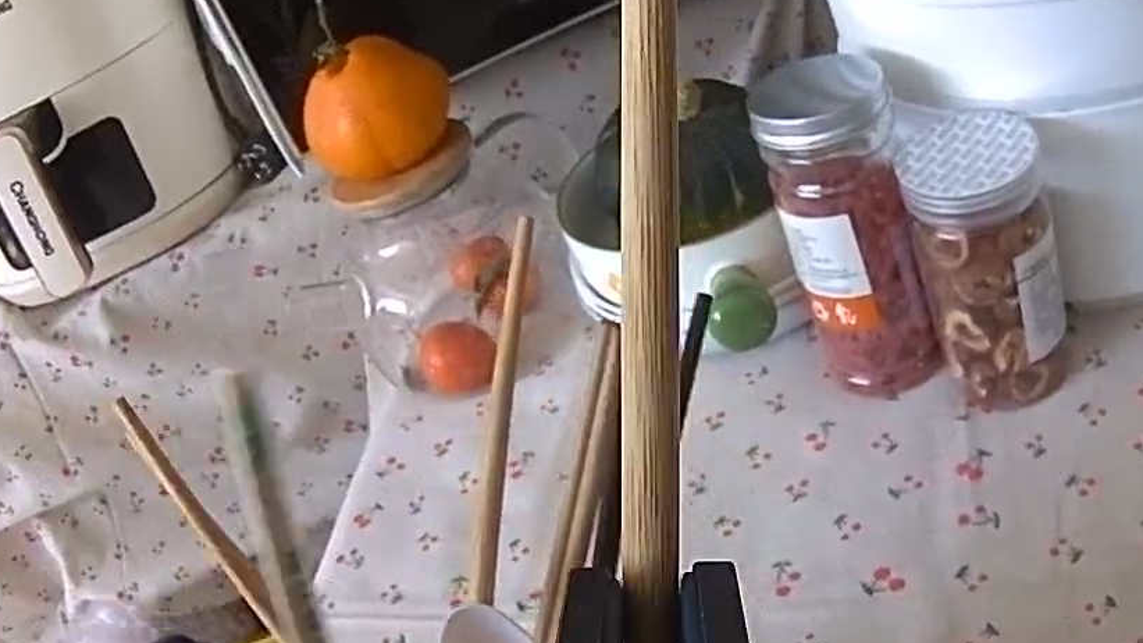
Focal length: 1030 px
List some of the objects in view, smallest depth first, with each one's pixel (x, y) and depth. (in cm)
1. glass jar: [975, 195], 37.1 cm
2. glass jar: [822, 127], 39.5 cm
3. green round fruit: [743, 315], 45.0 cm
4. orange pumpkin: [376, 107], 50.2 cm
5. dark green pumpkin: [723, 181], 50.6 cm
6. glass jar: [428, 262], 55.5 cm

